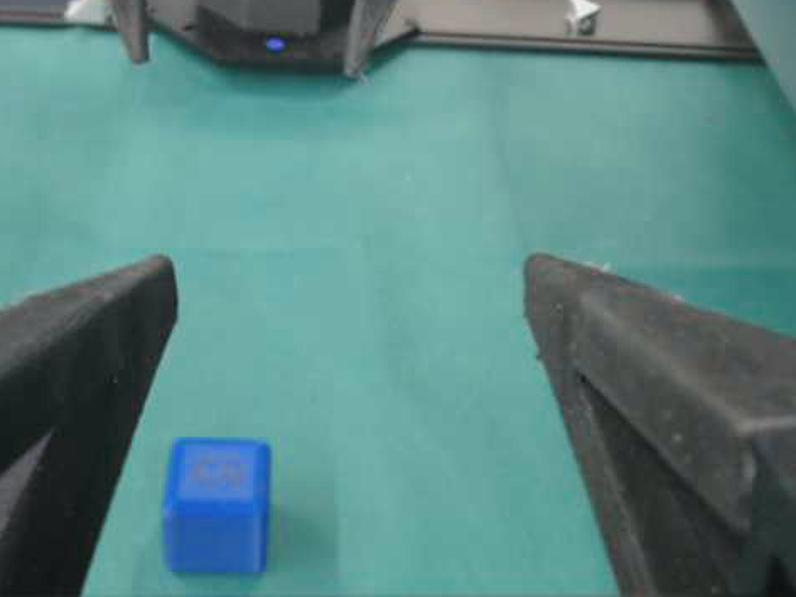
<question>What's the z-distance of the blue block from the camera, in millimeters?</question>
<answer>411</answer>
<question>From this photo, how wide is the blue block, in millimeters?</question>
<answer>38</answer>
